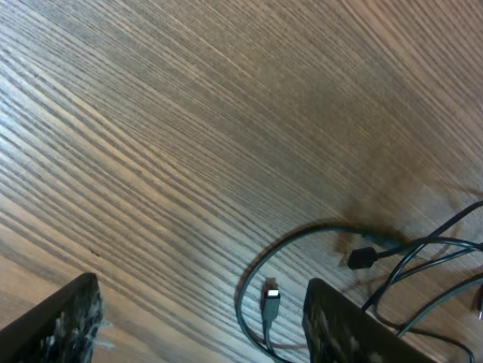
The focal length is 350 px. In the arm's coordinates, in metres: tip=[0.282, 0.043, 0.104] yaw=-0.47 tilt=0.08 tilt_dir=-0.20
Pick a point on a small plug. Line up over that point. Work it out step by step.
Small plug: pixel (364, 256)
Spot straight below the gripper: (189, 143)
Offset right in the picture ≈ 0.126 m
Offset up in the picture ≈ -0.091 m
Picture right, in the arm's axes = (cos(yaw), sin(yaw)) = (cos(-0.47), sin(-0.47)) = (0.892, -0.453)
Picture up, in the arm's axes = (-sin(yaw), cos(yaw)) = (0.453, 0.892)
Move = offset right * picture right + offset up * picture up = 0.126 * (0.892, -0.453) + (-0.091) * (0.453, 0.892) = (0.071, -0.138) m
Goal = tip + move = (0.282, 0.043) + (0.071, -0.138) = (0.353, -0.095) m
Length of the move = sqrt(0.071^2 + (-0.138)^2) = 0.155 m
Lined up to begin with (within 0.02 m)? 0.155 >= 0.02, so no
